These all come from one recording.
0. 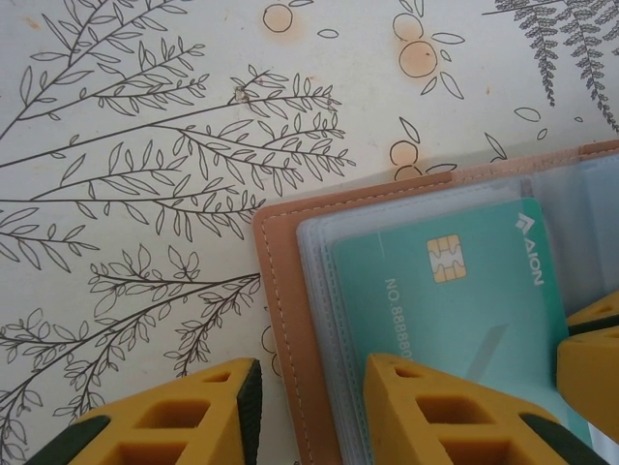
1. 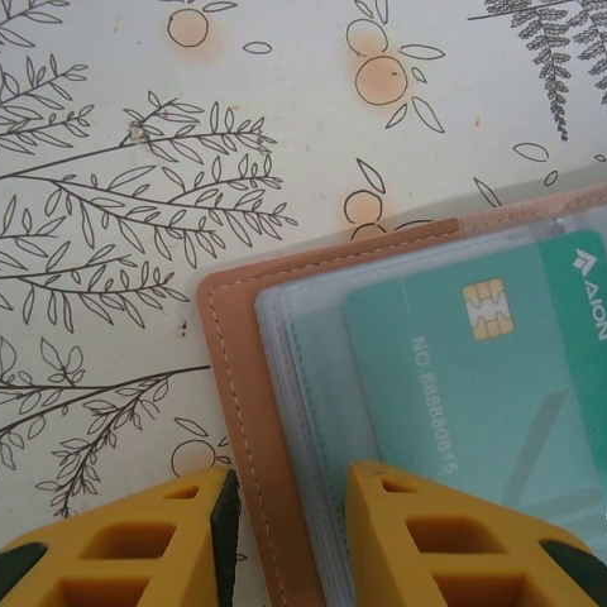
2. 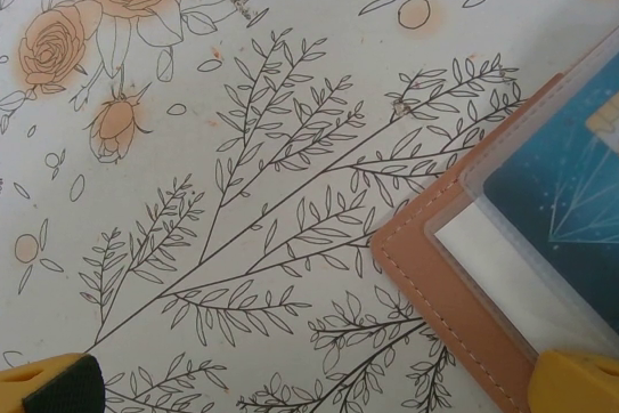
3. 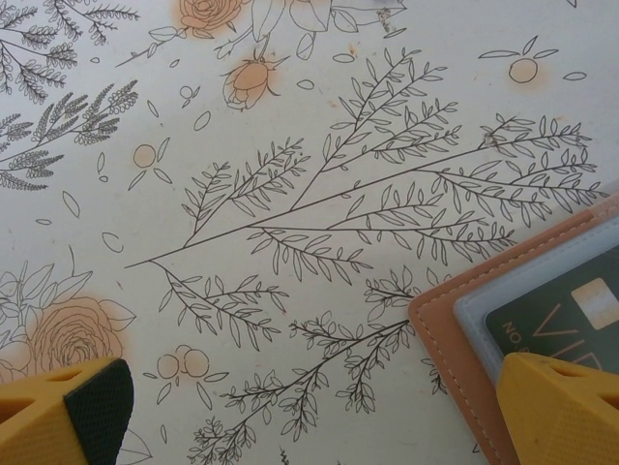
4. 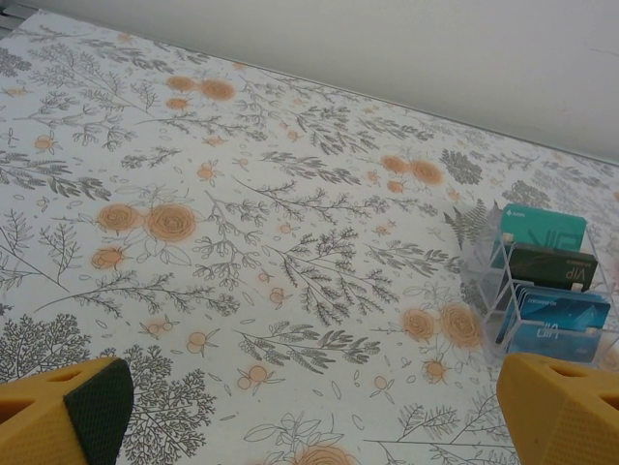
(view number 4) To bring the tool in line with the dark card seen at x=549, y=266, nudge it right.
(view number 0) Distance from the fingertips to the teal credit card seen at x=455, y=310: 4.0 cm.
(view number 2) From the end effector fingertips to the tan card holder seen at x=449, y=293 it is 3.5 cm.
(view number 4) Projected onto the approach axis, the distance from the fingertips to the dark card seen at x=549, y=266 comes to 21.0 cm.
